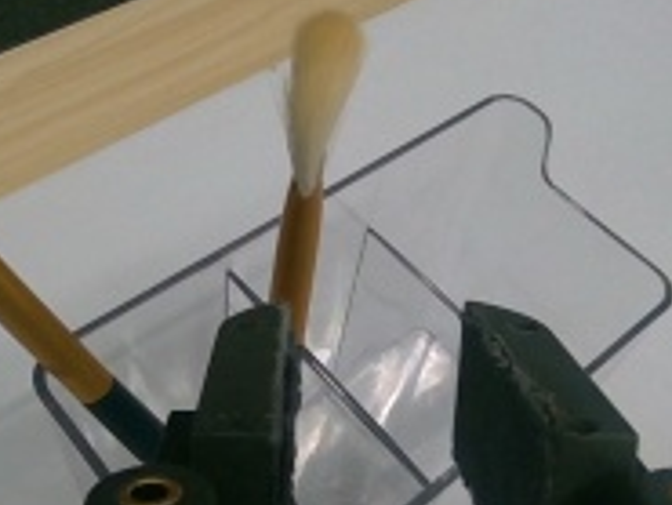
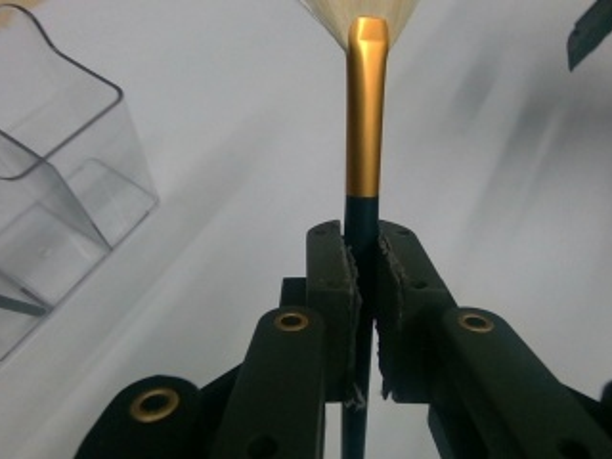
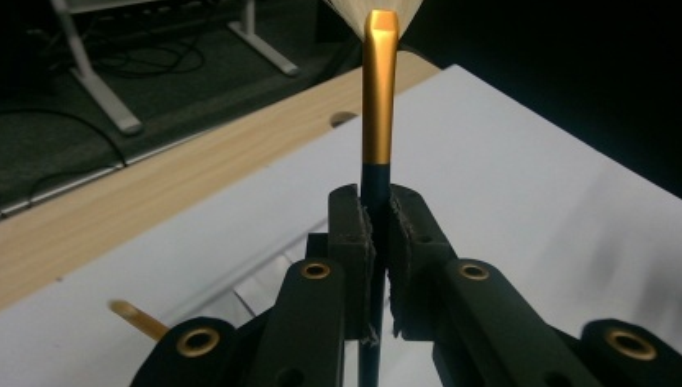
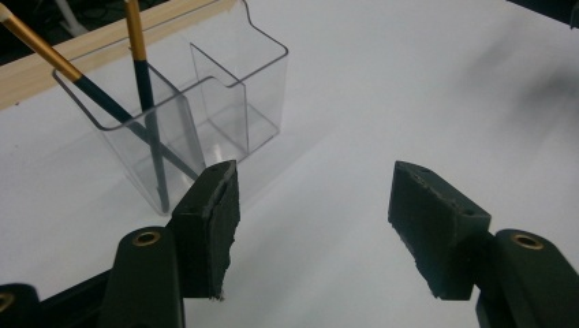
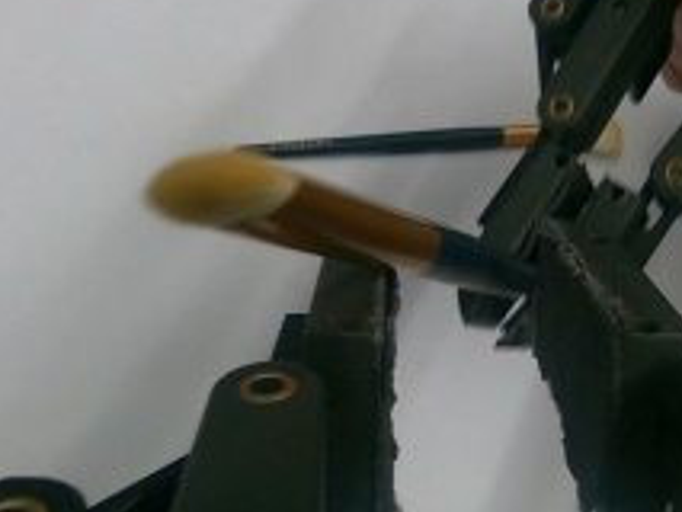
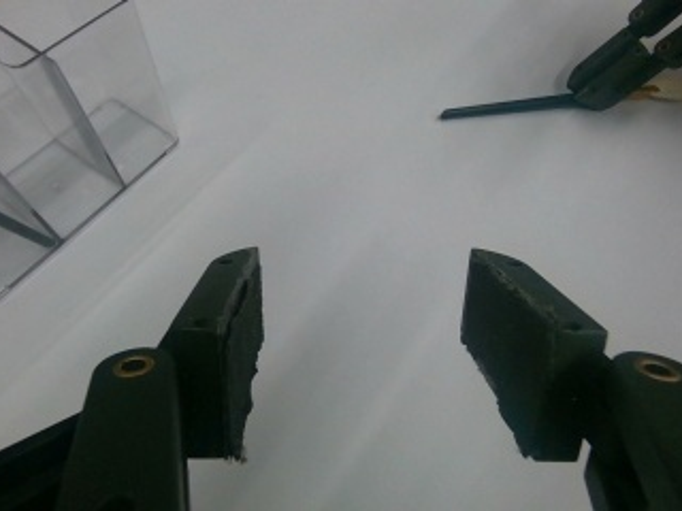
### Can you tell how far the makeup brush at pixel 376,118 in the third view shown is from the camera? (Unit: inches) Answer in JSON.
{"result_in": 3.6}

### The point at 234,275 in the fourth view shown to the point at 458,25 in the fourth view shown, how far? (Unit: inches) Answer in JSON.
{"result_in": 17.1}

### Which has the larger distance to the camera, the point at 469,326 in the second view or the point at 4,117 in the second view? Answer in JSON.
{"result": "point at 4,117 in the second view"}

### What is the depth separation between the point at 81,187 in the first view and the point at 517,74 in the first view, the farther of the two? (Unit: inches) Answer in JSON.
{"result_in": 2.9}

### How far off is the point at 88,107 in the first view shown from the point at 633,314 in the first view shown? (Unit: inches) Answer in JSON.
{"result_in": 9.9}

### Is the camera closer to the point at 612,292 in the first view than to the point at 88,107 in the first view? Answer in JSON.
{"result": true}

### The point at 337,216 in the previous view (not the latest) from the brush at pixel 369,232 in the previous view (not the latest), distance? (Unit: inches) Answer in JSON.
{"result_in": 0.2}

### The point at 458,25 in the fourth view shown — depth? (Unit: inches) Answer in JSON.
{"result_in": 16.1}

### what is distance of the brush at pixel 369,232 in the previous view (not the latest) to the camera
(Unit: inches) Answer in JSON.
{"result_in": 3.4}

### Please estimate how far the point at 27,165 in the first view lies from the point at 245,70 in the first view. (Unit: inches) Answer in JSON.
{"result_in": 4.3}

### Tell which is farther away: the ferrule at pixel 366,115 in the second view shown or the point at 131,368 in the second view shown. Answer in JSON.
{"result": "point at 131,368 in the second view shown"}

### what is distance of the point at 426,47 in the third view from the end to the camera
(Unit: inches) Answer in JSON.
{"result_in": 14.7}

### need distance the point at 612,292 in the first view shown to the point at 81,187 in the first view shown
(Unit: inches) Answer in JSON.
{"result_in": 7.6}

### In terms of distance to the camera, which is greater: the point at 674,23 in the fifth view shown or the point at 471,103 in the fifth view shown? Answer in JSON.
{"result": "point at 471,103 in the fifth view shown"}

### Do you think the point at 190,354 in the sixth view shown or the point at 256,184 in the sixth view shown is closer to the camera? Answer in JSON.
{"result": "point at 190,354 in the sixth view shown"}

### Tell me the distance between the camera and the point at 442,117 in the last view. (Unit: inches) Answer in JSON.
{"result_in": 10.9}

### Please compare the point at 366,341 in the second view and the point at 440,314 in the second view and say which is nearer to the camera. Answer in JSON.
{"result": "point at 440,314 in the second view"}

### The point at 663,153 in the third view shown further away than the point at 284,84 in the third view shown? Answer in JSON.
{"result": false}

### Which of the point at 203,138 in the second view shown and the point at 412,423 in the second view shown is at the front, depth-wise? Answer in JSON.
{"result": "point at 412,423 in the second view shown"}

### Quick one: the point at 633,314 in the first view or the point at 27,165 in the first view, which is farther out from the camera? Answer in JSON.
{"result": "point at 27,165 in the first view"}

